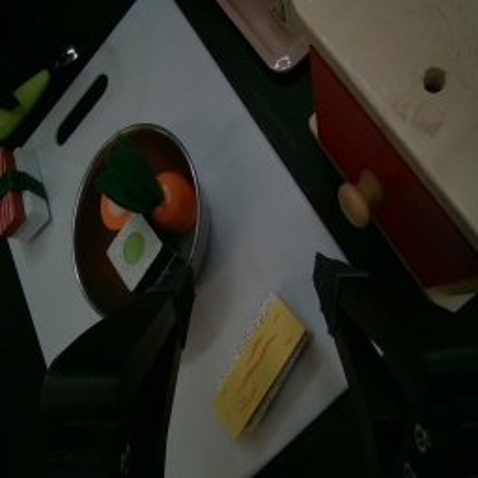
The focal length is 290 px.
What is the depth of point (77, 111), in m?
0.32
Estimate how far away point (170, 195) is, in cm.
22.8
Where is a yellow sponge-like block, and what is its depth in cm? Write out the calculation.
Location: (262, 366)
Edges: (236, 356), (281, 382)
Apparent size = √((281 − 236)² + (382 − 356)²) = 52 px
True size ≈ 3.3 cm
Depth = focal length × true size / apparent size = 290 × 3.3 / 52 = 18.4 cm
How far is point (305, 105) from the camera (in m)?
0.24
